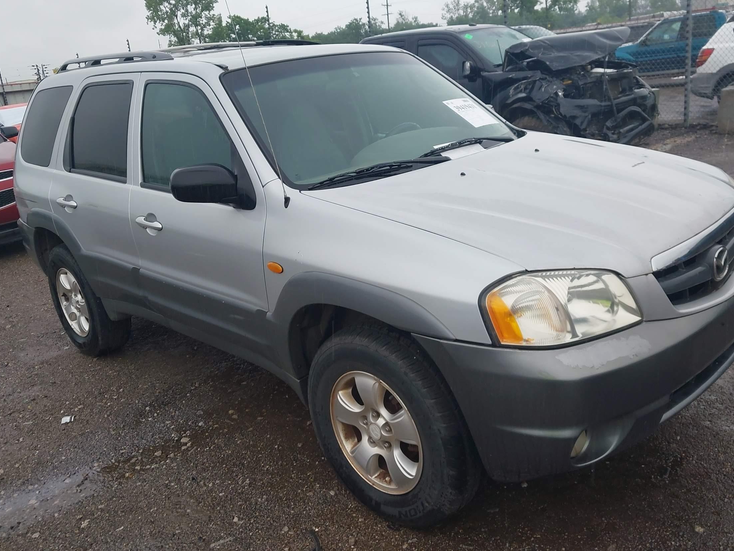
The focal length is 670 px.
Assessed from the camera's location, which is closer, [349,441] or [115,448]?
[349,441]

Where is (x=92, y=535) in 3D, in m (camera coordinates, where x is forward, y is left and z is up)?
(2.87, 1.17, -1.11)

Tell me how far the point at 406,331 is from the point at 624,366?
0.72 m

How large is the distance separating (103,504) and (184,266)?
1157 mm

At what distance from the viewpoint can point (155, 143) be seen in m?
3.50

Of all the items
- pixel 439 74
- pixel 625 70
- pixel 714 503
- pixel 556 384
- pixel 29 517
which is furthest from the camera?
pixel 625 70

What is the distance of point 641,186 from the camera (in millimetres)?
2730

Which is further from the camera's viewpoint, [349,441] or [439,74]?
[439,74]

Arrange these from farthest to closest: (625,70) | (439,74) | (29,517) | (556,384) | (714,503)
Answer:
1. (625,70)
2. (439,74)
3. (29,517)
4. (714,503)
5. (556,384)

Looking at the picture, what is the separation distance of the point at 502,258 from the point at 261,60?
1.80 meters

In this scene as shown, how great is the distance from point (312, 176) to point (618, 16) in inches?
2513

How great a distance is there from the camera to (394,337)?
7.91ft

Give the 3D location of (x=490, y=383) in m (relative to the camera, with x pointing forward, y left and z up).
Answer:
(2.12, -0.39, -0.34)

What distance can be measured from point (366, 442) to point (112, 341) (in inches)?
101

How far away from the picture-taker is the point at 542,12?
44589mm

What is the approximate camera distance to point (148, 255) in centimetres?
354

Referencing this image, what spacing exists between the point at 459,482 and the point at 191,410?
78.2 inches

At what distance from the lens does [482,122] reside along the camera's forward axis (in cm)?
358

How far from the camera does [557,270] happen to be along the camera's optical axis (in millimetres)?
2141

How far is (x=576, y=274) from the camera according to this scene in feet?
7.04

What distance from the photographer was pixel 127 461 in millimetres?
3392

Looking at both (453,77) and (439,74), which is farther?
(453,77)

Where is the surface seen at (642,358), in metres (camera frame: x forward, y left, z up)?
(2.11, -0.88, -0.26)
